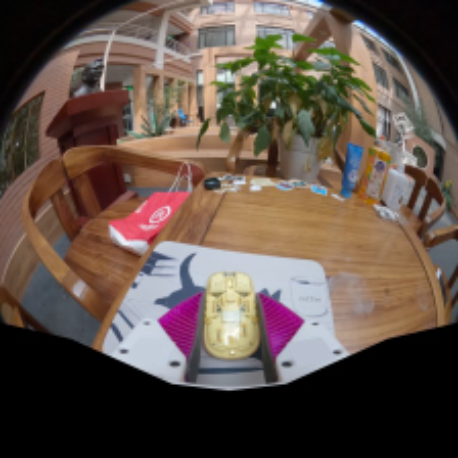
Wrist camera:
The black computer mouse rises 2.1 cm from the table.
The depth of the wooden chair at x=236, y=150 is 82.7 cm.
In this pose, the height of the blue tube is 15.7 cm.
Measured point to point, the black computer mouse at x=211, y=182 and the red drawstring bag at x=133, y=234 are 27.9 cm apart.
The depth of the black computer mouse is 43.9 cm.
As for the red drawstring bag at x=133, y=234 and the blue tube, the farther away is the red drawstring bag.
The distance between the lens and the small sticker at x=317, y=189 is 47.1 cm.
